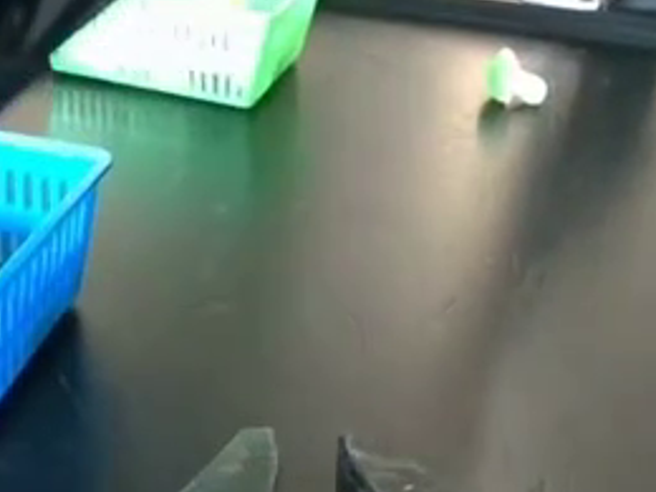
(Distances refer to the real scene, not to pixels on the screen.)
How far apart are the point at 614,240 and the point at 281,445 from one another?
0.197m

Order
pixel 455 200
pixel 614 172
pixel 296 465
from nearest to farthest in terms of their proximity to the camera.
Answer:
pixel 296 465 → pixel 455 200 → pixel 614 172

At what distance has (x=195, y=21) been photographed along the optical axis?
431 mm

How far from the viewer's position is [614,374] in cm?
29.9

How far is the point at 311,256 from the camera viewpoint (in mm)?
344

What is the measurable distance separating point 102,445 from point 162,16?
263 mm

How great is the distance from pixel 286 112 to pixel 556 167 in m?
0.144

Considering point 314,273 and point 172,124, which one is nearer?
point 314,273

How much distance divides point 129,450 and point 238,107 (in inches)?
10.02

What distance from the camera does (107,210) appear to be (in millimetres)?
358

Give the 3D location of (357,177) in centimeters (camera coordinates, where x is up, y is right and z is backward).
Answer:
(3.2, 1.3, -40.2)

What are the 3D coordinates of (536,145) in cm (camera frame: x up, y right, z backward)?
(5.2, 10.7, -45.0)

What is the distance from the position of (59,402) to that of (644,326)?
22.0cm

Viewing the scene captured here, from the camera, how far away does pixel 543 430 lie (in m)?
0.271

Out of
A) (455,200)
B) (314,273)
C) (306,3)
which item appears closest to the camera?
(314,273)

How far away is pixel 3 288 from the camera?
225mm

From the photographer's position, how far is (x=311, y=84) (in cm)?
49.0

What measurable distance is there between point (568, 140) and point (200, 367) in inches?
10.39

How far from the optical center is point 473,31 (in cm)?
58.7

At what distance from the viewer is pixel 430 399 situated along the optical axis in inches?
10.95

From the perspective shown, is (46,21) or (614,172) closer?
(46,21)

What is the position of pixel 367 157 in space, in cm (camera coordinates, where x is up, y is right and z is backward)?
(4.3, 1.8, -42.1)
